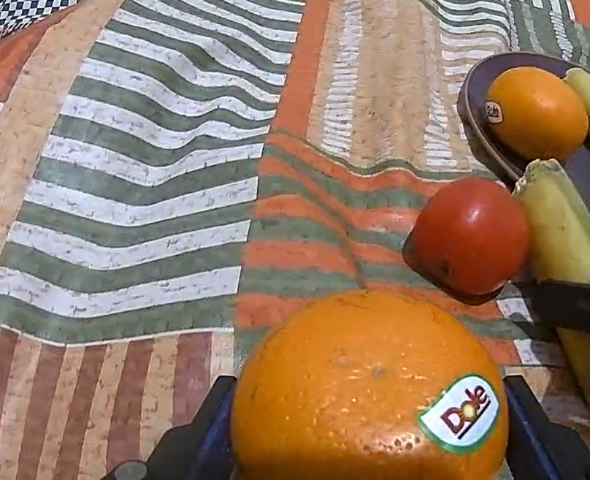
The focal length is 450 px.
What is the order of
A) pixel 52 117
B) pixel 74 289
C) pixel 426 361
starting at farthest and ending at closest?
pixel 52 117 → pixel 74 289 → pixel 426 361

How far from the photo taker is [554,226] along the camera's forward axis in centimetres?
16.7

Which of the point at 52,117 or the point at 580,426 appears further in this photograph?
the point at 52,117

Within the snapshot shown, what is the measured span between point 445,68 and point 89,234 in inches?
10.14

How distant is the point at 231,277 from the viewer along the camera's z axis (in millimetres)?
160

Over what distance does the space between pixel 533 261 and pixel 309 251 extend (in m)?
0.099

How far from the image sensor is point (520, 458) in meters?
0.080

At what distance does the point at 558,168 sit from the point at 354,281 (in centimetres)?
10.9

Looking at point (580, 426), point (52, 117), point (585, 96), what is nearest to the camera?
point (580, 426)

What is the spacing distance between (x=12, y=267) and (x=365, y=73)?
0.768 feet

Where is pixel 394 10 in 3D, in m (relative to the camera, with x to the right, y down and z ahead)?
(0.070, -0.179, 0.310)

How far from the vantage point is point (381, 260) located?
0.189m

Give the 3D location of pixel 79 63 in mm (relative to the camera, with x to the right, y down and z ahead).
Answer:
(-122, -96, 214)

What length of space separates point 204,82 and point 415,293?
0.170 meters

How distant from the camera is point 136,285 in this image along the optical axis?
17.5 cm

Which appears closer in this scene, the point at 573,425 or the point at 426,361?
the point at 426,361

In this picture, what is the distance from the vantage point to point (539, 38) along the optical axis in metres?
0.370

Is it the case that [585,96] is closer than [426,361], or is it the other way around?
[426,361]

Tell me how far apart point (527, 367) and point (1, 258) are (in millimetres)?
228

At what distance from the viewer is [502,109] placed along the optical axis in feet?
0.730

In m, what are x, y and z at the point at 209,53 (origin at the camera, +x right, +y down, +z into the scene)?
(-0.056, -0.115, 0.260)

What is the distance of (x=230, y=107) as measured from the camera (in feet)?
0.789

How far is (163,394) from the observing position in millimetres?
138
